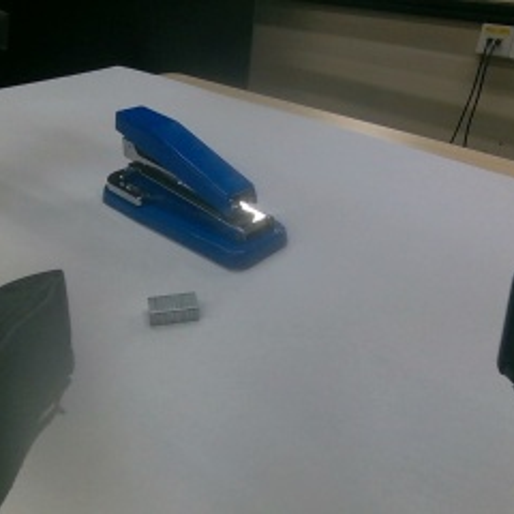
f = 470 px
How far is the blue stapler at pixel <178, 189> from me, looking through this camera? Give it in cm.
~29.3cm

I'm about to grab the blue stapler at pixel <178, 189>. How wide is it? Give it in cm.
~5.8cm

